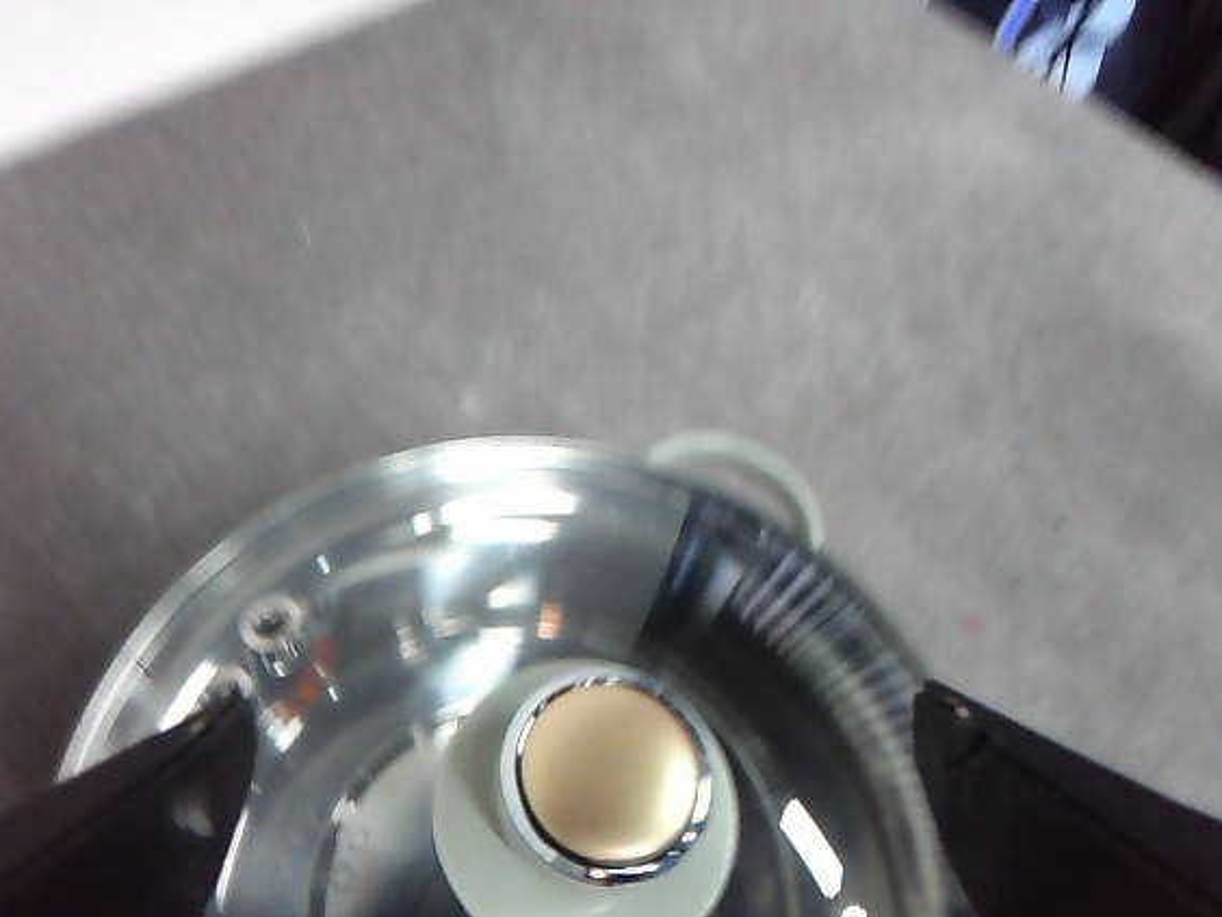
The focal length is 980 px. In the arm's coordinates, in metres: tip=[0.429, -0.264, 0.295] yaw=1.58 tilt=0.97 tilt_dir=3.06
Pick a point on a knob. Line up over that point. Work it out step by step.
Knob: at (612, 779)
Going straight down, the gripper lands at: (523, 907)
Error right in the picture: about 0.016 m
Error up in the picture: about 0.021 m
Picture right, in the arm's axes = (cos(yaw), sin(yaw)) = (cos(1.58), sin(1.58)) = (-0.009, 1.000)
Picture up, in the arm's axes = (-sin(yaw), cos(yaw)) = (-1.000, -0.009)
Move = error right * picture right + error up * picture up = 0.016 * (-0.009, 1.000) + 0.021 * (-1.000, -0.009) = (-0.021, 0.016) m
New position = tip + move = (0.429, -0.264) + (-0.021, 0.016) = (0.408, -0.248) m
Distance to move = sqrt((-0.021)^2 + 0.016^2) = 0.026 m
Lined up to begin with (within 0.02 m)? 0.026 >= 0.02, so no
